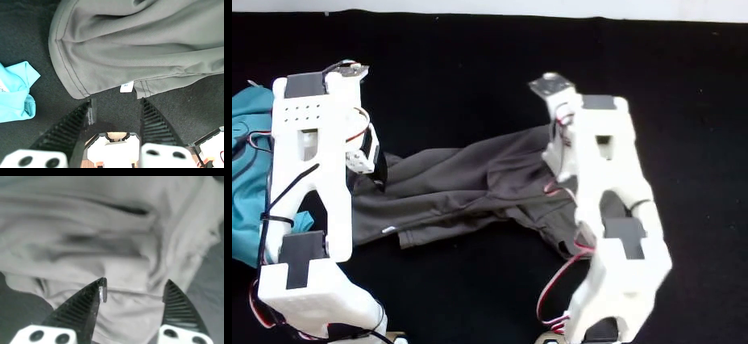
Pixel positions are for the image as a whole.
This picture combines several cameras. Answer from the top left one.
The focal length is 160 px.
The small white tag at (126, 87) is approximately 1.4 cm in width.
In this image, the depth of the small white tag at (126, 87) is roughly 19.3 cm.
